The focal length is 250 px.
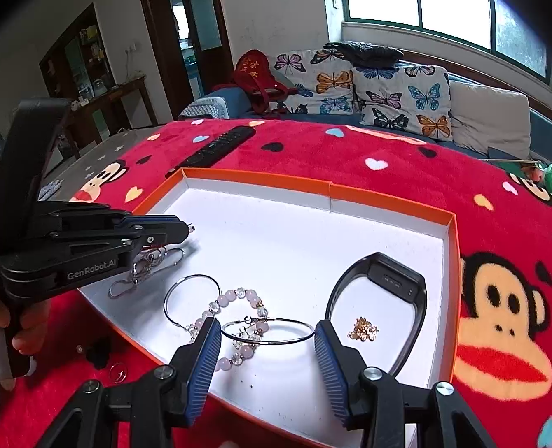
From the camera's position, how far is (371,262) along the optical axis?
0.536 ft

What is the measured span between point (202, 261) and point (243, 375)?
107 mm

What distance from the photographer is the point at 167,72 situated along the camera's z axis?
2.066 metres

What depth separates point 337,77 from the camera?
4.439 ft

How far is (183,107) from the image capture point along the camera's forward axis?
95.48 inches

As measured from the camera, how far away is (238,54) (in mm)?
1678

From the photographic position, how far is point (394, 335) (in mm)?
140

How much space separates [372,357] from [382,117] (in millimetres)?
1402

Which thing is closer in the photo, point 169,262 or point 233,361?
point 233,361

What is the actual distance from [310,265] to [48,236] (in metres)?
0.182

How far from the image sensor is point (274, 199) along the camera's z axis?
10.20 inches

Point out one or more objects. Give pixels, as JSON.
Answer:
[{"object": "silver hoop", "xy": [268, 332]}]

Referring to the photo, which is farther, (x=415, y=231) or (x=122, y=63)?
(x=122, y=63)

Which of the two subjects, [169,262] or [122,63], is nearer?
[169,262]

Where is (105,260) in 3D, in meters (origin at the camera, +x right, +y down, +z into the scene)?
(-0.094, 0.017, 0.116)

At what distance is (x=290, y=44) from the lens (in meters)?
1.487

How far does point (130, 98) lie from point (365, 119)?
2560 mm

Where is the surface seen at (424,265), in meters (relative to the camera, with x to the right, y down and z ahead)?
(0.120, 0.029, 0.177)
